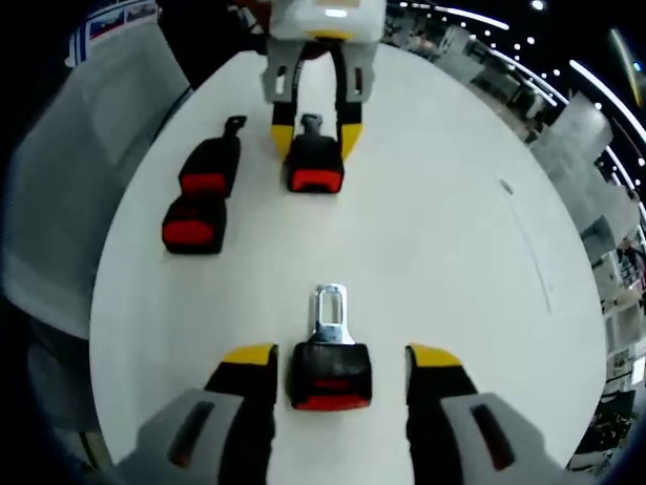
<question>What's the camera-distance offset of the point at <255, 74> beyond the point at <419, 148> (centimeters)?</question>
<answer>7.0 centimeters</answer>
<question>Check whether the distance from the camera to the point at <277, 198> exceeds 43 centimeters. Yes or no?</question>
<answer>no</answer>
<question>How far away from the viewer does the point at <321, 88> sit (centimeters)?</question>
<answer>35.6 centimeters</answer>
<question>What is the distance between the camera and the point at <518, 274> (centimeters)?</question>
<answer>21.7 centimeters</answer>
